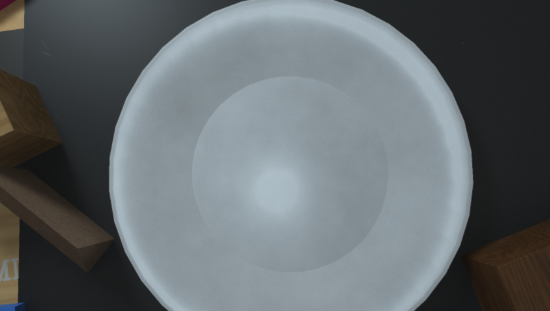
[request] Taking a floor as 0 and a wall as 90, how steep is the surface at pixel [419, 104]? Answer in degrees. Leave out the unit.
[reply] 25
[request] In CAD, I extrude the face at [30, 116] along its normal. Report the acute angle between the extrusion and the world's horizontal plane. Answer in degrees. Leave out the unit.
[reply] 0
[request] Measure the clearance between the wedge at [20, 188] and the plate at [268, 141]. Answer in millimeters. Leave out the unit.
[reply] 11
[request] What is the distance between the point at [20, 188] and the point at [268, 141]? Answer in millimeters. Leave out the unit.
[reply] 154
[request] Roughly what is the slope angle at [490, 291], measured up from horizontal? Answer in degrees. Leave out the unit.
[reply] 90
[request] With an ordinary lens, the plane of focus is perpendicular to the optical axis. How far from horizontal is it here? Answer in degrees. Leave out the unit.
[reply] 5
